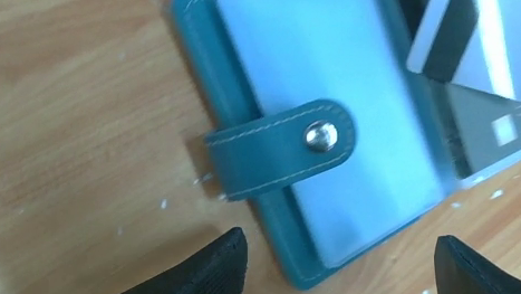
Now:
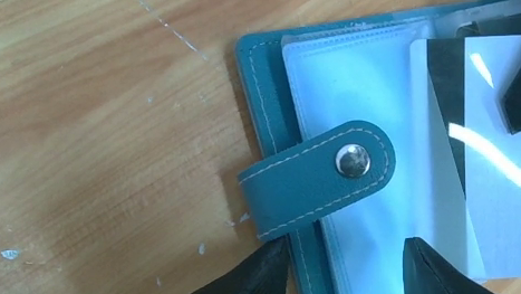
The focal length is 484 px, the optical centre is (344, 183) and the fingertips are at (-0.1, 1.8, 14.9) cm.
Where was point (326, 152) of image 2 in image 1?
[292, 128]
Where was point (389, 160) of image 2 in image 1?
[352, 137]
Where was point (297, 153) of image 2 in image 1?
[264, 126]
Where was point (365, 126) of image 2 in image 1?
[331, 105]
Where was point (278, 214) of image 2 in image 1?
[245, 178]
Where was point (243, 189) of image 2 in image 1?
[210, 152]
